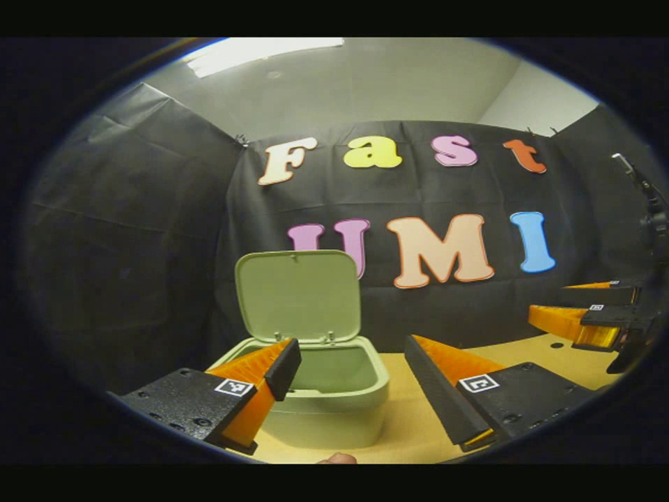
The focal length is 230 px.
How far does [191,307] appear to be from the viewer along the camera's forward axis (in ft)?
2.247

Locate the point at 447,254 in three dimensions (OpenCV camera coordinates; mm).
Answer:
(369, 14, 656)

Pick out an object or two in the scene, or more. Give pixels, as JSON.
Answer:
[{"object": "pale green bin", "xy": [330, 412]}, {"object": "wooden table", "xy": [408, 425]}]

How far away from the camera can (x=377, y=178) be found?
80.6 centimetres

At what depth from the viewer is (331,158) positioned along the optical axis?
900mm

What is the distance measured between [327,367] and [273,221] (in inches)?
27.38

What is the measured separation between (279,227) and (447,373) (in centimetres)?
84.3

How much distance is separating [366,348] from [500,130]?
1.208m

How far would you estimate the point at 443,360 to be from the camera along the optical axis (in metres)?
0.098

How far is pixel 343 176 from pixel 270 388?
872 mm

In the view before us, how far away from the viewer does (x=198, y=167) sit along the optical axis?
0.755 m

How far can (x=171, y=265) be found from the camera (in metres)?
0.614

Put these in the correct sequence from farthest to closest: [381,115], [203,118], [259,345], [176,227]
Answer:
[381,115] → [203,118] → [176,227] → [259,345]

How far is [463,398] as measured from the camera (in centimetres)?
5.6

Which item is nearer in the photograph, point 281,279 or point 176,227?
point 281,279

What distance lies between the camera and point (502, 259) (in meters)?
0.595

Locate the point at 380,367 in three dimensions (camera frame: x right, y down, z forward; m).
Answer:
(0.055, 0.163, 0.233)

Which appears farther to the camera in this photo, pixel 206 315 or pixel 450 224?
pixel 206 315
